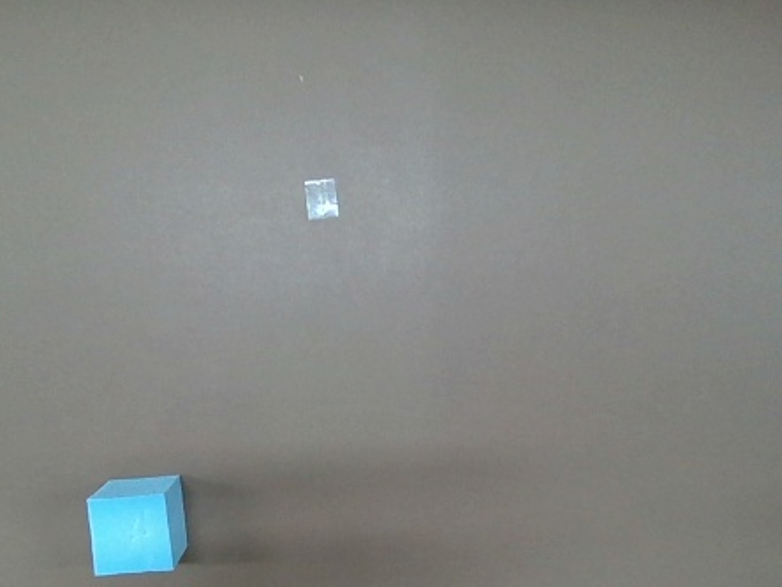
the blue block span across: 7.2 centimeters
